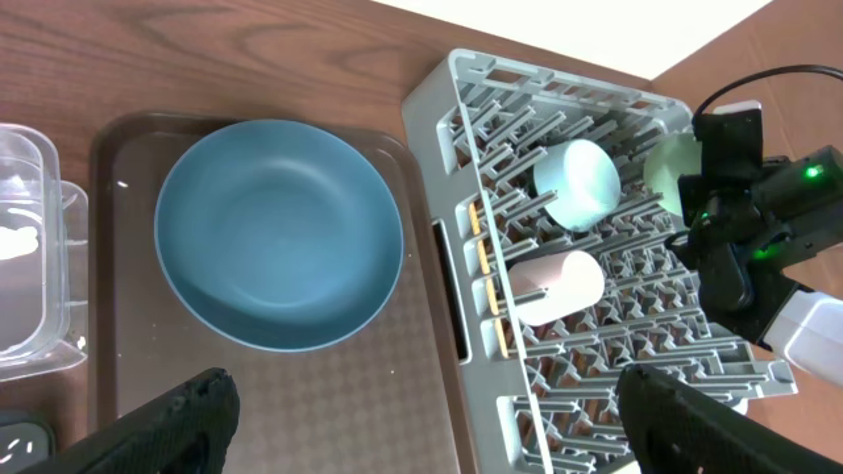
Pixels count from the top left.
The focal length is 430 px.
<question>What is the lateral distance, with direction, from the gripper tips to the dark blue bowl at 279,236?</question>
<answer>left by 134 millimetres</answer>
<question>What's the camera's distance to the brown tray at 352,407?</question>
<answer>384 millimetres</answer>
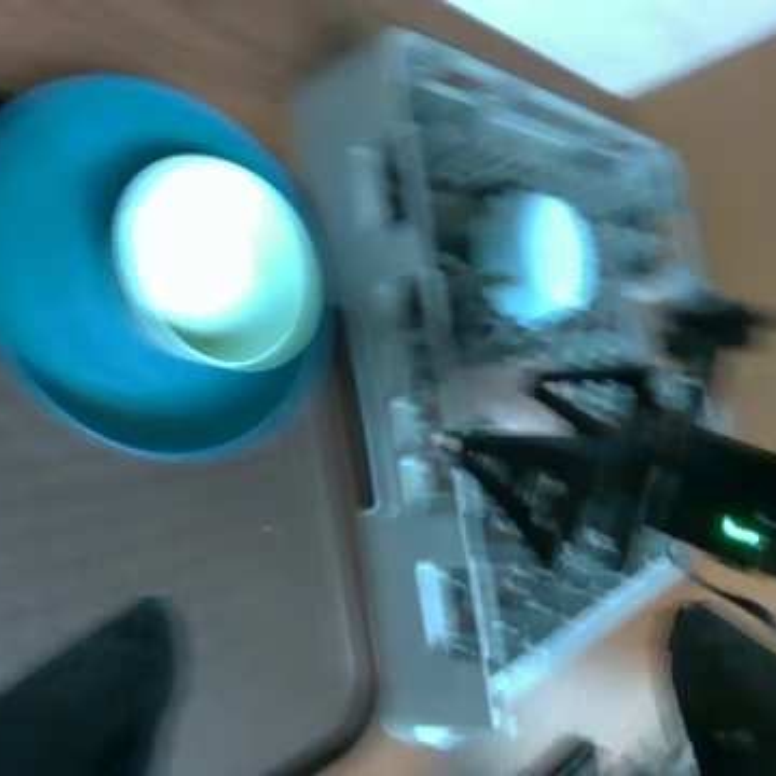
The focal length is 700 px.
<question>What is the lateral distance, with direction, from the gripper tips to the light blue bowl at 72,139?</question>
<answer>left by 182 millimetres</answer>
<question>What's the camera's distance to the light blue bowl?</question>
<answer>365 millimetres</answer>
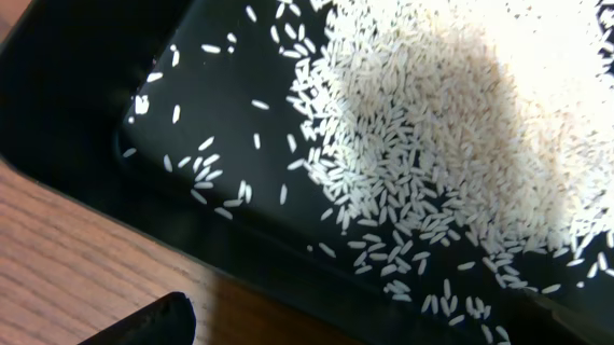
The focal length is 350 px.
<question>What is the lateral distance, with direction, from the gripper tips to the black tray at 87,44?</question>
<answer>left by 83 millimetres</answer>
<question>What's the camera's distance to the black tray at 87,44?</question>
<answer>111 millimetres</answer>
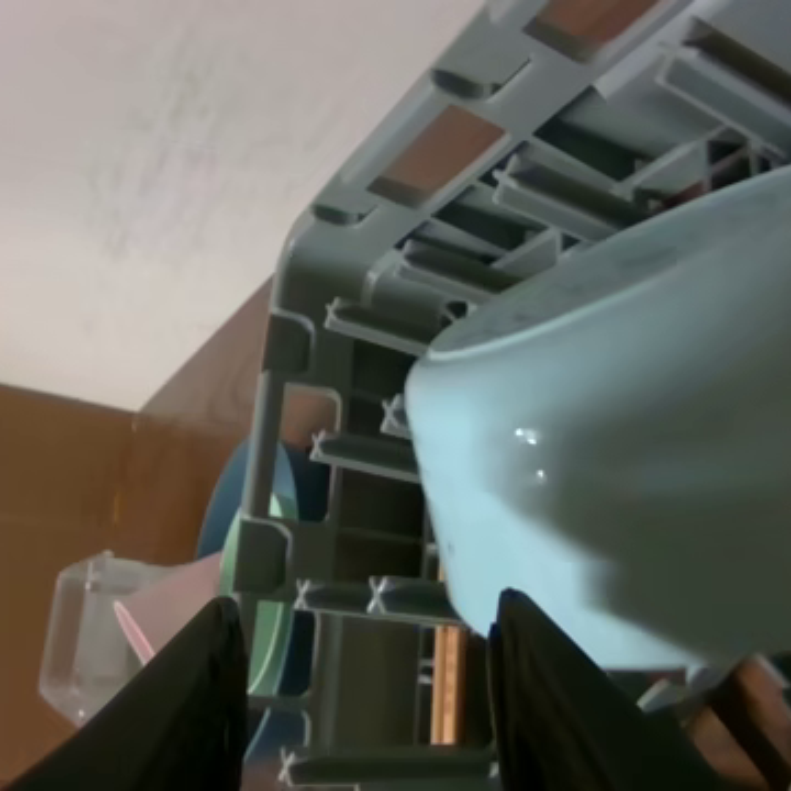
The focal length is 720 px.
<question>What is the lateral distance, with direction, from the gripper tips to the grey rack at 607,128?</question>
<answer>right by 85 millimetres</answer>
<question>What's the camera's distance to the grey rack?</question>
<answer>241 millimetres</answer>
